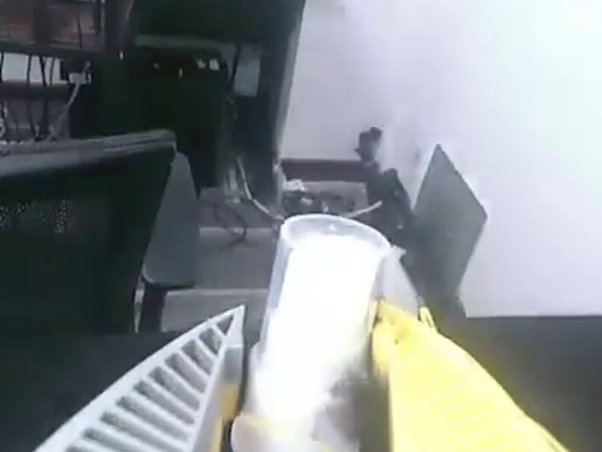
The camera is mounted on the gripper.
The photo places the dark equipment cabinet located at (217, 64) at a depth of 2.06 metres.
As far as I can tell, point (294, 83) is 2.14 metres from the camera.
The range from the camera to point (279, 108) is 2.20 metres.
